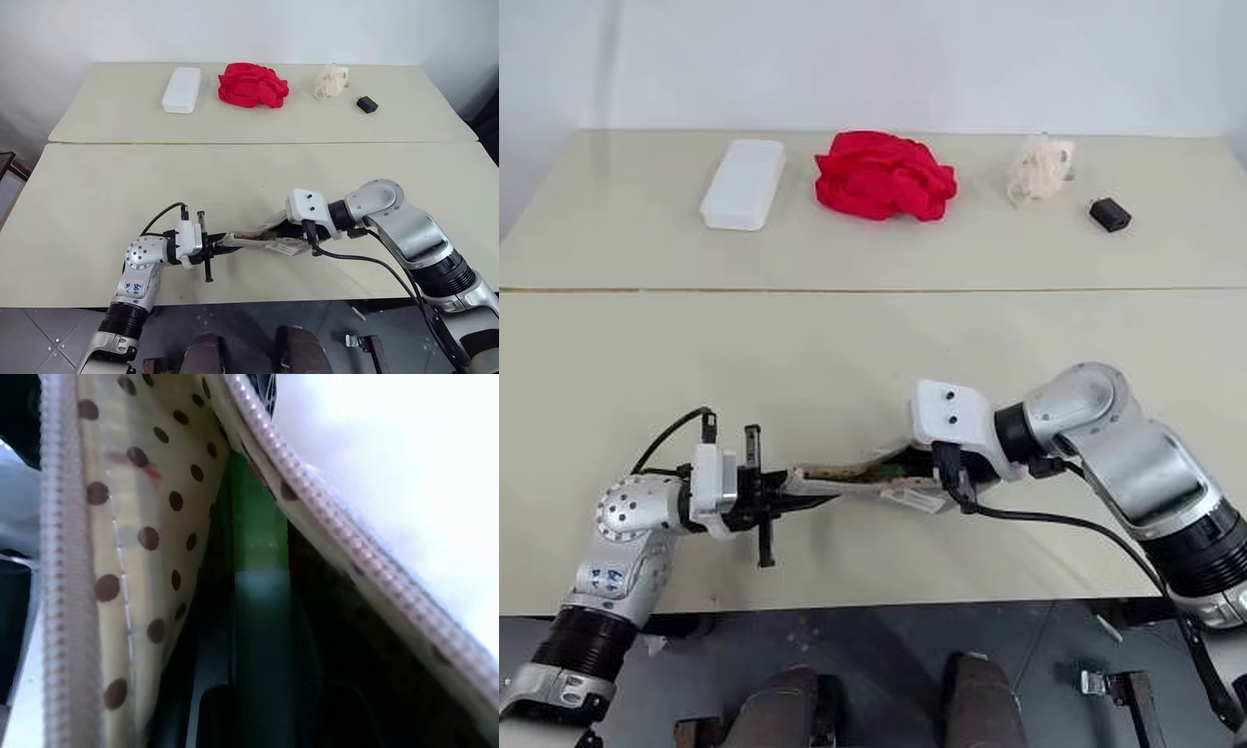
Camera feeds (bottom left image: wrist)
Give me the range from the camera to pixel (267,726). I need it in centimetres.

Its depth is about 6.9 centimetres.

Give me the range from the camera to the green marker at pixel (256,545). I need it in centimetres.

Its depth is about 8.0 centimetres.

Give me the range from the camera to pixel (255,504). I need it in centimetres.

Its depth is about 8.2 centimetres.

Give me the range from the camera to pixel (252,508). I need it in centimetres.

Its depth is about 8.1 centimetres.

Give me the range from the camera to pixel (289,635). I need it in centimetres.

Its depth is about 7.5 centimetres.

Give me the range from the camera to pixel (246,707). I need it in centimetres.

Its depth is about 7.1 centimetres.

